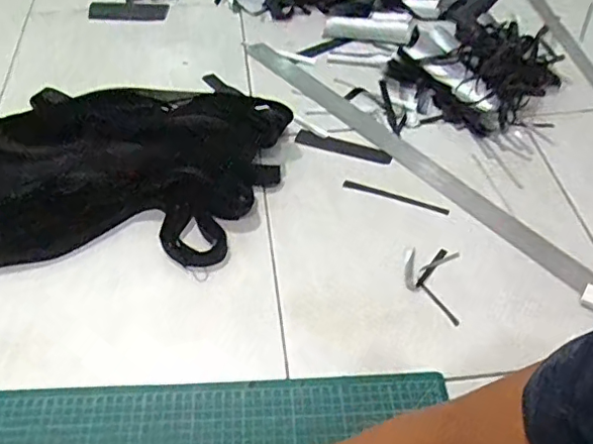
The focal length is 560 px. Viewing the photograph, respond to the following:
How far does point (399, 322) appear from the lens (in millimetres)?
629

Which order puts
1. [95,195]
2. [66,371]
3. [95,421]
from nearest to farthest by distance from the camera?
[95,421] < [66,371] < [95,195]

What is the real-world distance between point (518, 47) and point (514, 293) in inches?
15.14

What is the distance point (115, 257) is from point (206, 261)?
0.11 m

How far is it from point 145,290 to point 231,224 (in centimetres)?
13.4

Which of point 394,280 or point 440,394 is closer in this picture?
point 440,394

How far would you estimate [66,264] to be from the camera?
669mm

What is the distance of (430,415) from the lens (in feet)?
1.05

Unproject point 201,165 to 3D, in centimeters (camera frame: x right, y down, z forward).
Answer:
(-12.3, -7.3, 72.5)

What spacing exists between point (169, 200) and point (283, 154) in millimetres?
175

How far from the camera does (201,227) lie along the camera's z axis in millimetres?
692

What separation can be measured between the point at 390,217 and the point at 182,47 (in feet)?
1.60

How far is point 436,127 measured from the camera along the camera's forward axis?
0.83 m

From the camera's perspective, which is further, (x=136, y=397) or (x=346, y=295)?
(x=346, y=295)

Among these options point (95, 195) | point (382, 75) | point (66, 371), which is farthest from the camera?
point (382, 75)

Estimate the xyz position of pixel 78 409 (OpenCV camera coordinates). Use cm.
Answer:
(-21.8, 18.7, 55.3)

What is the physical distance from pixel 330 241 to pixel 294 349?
15.4 cm

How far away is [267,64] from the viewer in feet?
3.01

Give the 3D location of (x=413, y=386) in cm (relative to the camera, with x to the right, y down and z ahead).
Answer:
(11.9, 16.8, 57.6)

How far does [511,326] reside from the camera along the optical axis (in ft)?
2.03

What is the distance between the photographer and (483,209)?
0.73 meters

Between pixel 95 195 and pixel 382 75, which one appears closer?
pixel 95 195

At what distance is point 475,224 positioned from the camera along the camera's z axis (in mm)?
718
